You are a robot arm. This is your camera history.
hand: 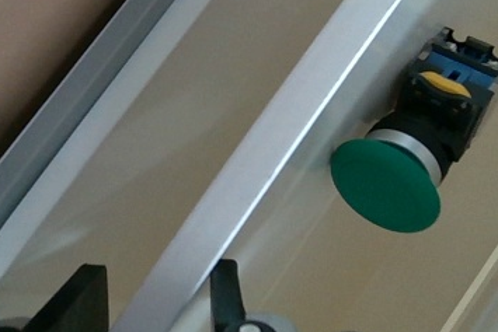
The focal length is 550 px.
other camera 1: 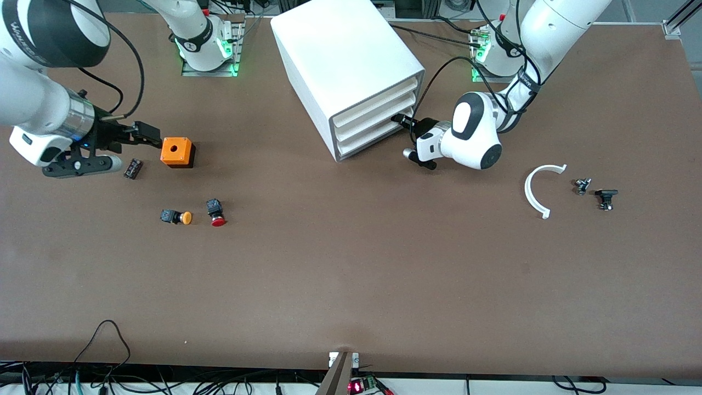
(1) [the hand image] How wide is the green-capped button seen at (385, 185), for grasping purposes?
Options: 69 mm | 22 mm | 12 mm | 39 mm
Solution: 39 mm
